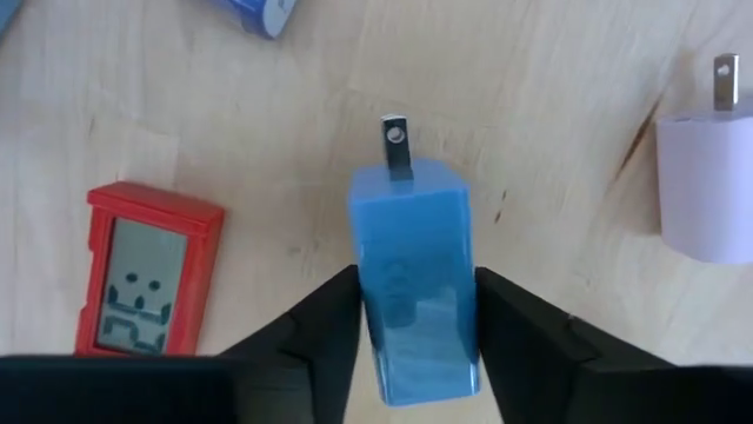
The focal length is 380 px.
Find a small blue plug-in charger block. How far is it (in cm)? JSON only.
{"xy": [414, 283], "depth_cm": 9.0}
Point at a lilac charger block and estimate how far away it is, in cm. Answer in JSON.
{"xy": [704, 177], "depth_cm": 10.8}
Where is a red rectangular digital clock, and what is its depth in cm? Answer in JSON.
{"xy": [147, 273], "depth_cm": 11.8}
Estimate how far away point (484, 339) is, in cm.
9.3
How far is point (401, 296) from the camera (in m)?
0.090
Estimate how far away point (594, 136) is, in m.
0.128
